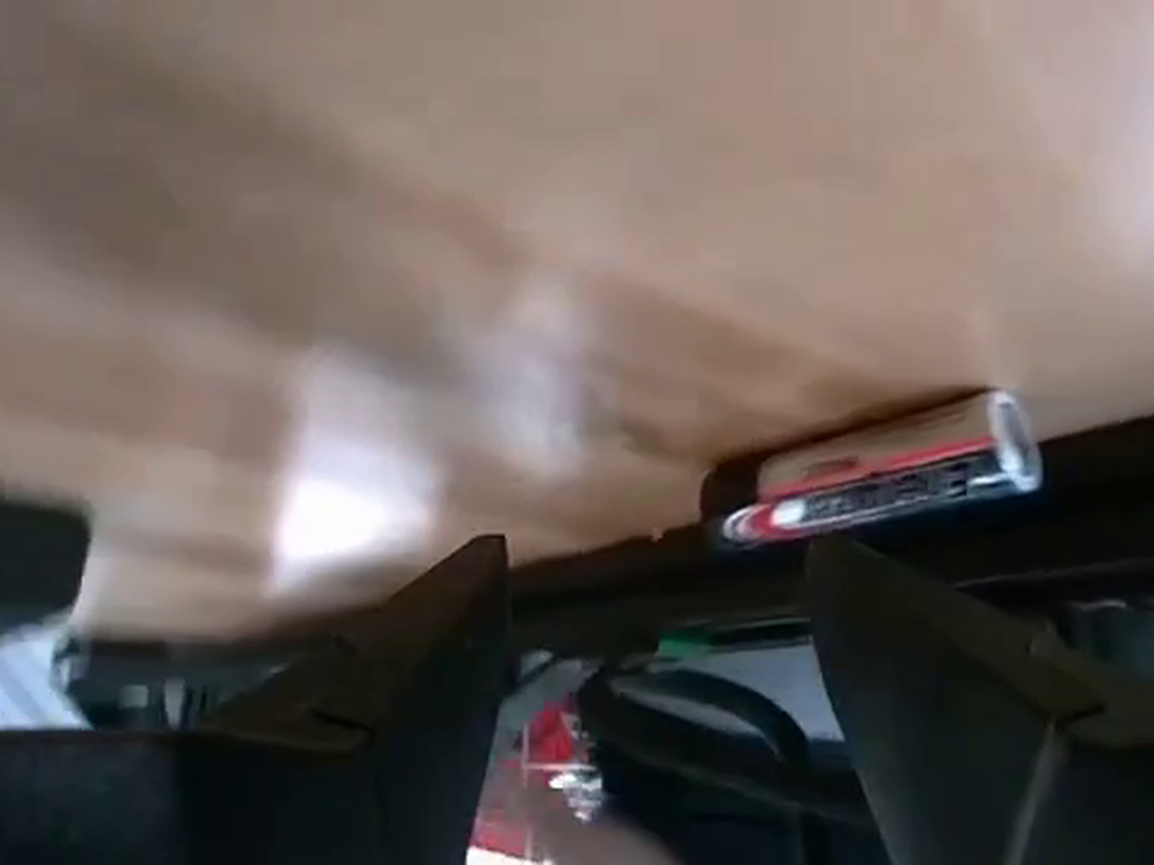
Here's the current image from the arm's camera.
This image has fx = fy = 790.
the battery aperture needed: 1.3 centimetres
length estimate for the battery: 3.9 centimetres
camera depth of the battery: 10.6 centimetres
